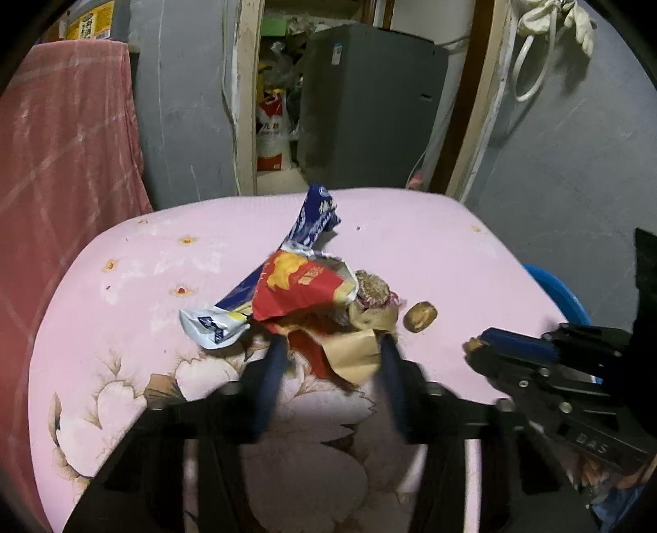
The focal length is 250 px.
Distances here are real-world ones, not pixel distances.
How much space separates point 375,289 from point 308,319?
0.052 metres

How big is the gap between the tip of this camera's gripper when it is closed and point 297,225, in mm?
95

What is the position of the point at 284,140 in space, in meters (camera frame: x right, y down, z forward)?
(-0.267, -0.805, 1.317)

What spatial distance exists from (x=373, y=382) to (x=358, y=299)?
0.156ft

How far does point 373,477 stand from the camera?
7.8 cm

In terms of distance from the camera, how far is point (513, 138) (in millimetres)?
595

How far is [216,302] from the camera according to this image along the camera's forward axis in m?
0.144

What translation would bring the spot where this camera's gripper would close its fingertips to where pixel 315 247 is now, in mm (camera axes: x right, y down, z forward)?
(-11, -56, 58)

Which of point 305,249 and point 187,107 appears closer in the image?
point 305,249

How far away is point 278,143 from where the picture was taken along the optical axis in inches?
51.30

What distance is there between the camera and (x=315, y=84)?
92.0cm

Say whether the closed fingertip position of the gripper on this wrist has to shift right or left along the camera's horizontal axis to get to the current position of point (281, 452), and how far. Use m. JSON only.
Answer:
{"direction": "left", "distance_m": 0.020}

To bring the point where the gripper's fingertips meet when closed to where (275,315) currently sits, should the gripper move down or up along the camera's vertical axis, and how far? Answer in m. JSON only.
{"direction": "up", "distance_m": 0.018}

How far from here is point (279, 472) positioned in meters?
0.078

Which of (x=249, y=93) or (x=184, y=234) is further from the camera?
(x=249, y=93)

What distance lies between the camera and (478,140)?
0.642 meters

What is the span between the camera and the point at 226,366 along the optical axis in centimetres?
11.7

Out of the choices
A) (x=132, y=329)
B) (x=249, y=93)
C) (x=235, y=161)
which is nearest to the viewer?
(x=132, y=329)

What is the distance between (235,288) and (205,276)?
2.6cm

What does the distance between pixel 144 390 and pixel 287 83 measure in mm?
1594

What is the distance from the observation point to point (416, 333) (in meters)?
0.144

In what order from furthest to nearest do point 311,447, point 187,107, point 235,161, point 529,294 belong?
point 235,161 → point 187,107 → point 529,294 → point 311,447

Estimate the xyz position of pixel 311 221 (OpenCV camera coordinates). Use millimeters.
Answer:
(-13, -39, 176)

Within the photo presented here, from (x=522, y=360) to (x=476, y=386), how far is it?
31 millimetres

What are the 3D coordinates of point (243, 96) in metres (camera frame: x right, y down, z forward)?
(-0.182, -0.380, 0.408)

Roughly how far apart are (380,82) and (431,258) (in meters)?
0.922

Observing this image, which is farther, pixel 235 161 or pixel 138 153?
pixel 235 161
